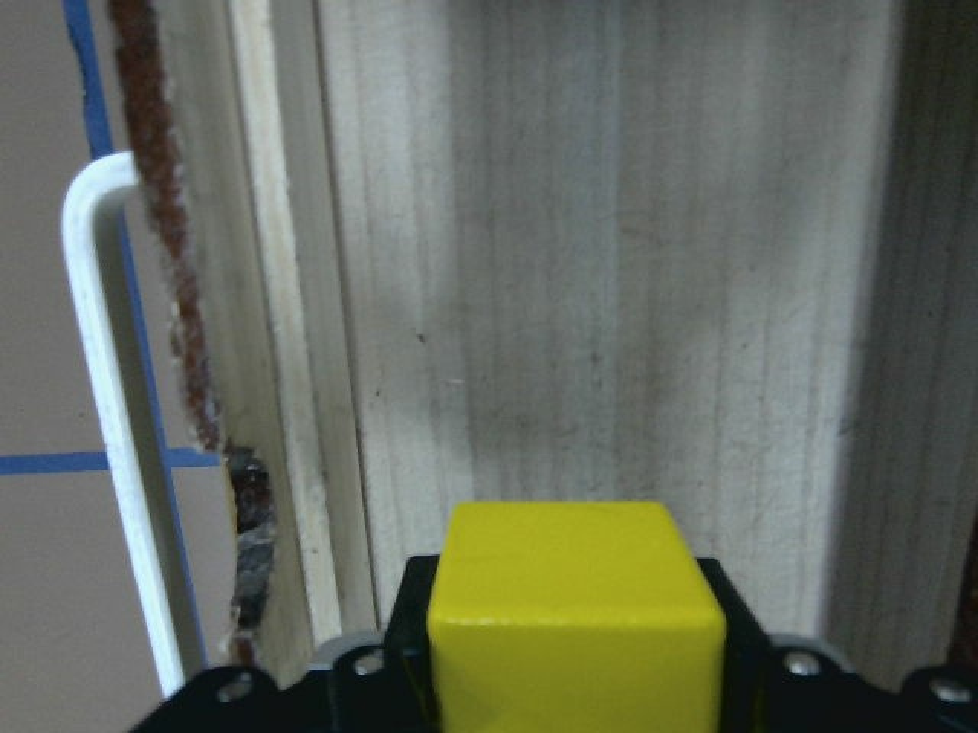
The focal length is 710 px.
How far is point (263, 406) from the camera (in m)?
0.162
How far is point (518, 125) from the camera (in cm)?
19.0
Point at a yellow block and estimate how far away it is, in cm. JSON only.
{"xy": [575, 617], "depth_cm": 11.3}
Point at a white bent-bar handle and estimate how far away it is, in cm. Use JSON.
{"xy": [100, 190], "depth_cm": 16.2}
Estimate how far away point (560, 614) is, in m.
0.113
